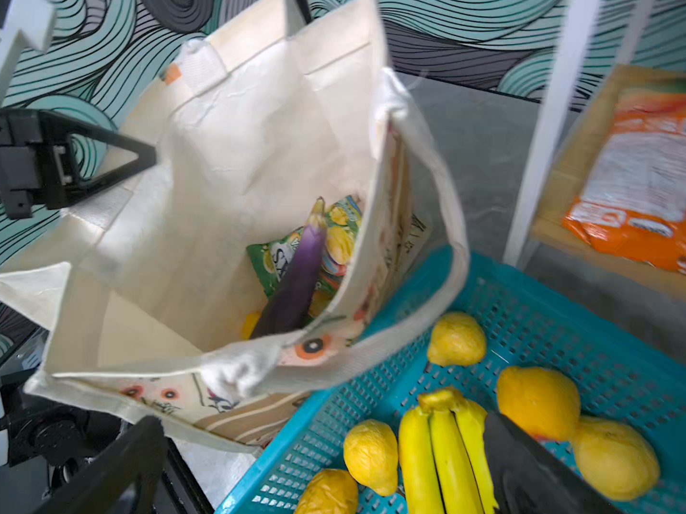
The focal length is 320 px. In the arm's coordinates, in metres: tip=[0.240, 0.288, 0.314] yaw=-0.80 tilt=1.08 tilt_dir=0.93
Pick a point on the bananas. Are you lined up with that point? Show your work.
Bananas: pixel (440, 462)
Spot straight below the gripper: (396, 462)
Gap right in the image ≈ 0.040 m
Gap up in the image ≈ 0.001 m
Image right, in the arm's axes = (cos(yaw), sin(yaw)) = (cos(-0.80), sin(-0.80)) = (0.697, -0.717)
Image up, in the arm's axes = (-sin(yaw), cos(yaw)) = (0.717, 0.697)
Move = gap right · image right + gap up · image up = 0.040 · (0.697, -0.717) + 0.001 · (0.717, 0.697) = (0.029, -0.028) m
Target = tip + move = (0.240, 0.288) + (0.029, -0.028) = (0.269, 0.260) m
Distance to move = √(0.029² + (-0.028)²) = 0.040 m
Lined up (within 0.02 m)? 0.040 ≥ 0.02, so no
